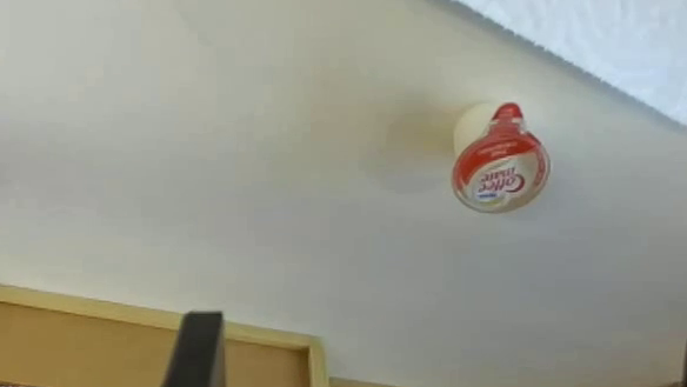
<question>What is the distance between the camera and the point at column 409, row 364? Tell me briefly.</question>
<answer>Estimated at 417mm.</answer>
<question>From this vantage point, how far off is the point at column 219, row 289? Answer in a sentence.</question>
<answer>It's about 379mm away.</answer>
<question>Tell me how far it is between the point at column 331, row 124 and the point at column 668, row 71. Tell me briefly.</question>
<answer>Close to 123mm.</answer>
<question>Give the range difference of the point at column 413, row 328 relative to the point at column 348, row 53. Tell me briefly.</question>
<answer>93mm farther.</answer>
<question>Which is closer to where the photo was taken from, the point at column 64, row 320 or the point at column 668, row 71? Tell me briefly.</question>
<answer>The point at column 668, row 71, I think.</answer>
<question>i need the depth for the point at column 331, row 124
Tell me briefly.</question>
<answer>328mm, roughly.</answer>
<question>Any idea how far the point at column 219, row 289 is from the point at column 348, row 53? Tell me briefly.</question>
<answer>Roughly 129mm.</answer>
